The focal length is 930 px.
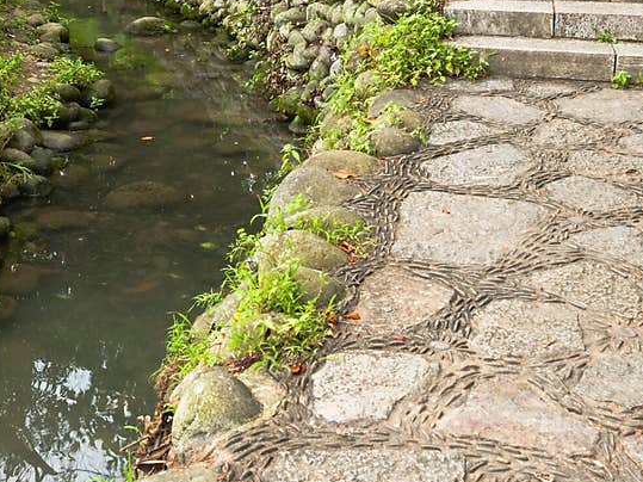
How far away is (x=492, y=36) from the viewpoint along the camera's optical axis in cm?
516

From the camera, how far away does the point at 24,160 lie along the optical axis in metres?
6.23

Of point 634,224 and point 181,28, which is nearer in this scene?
point 634,224

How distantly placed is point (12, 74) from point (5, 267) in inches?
113

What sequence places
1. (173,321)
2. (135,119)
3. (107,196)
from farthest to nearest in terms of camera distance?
1. (135,119)
2. (107,196)
3. (173,321)

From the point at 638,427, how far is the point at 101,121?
19.1ft

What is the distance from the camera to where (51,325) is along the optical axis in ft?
15.5

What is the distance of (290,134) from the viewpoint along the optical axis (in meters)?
7.27

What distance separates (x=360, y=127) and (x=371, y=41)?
1.26m

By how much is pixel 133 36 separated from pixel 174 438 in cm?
826

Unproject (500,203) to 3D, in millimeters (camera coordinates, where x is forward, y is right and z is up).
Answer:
(3609, 682, 146)

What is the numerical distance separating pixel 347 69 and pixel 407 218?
231 cm

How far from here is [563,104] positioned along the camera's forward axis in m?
4.56

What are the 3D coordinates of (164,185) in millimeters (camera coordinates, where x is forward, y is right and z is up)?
(6265, -1075, 378)

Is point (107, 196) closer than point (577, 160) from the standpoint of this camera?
No

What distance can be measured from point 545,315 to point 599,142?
4.85 feet

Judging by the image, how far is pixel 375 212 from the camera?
355 centimetres

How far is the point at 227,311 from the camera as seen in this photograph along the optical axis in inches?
126

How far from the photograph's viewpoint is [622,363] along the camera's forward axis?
2.69 metres

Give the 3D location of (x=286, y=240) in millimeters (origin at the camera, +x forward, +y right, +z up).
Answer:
(3203, -120, 3)

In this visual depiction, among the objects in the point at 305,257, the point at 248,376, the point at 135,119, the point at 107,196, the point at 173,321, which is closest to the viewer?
the point at 248,376

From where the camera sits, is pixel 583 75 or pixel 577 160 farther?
pixel 583 75

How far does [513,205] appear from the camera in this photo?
3.59m
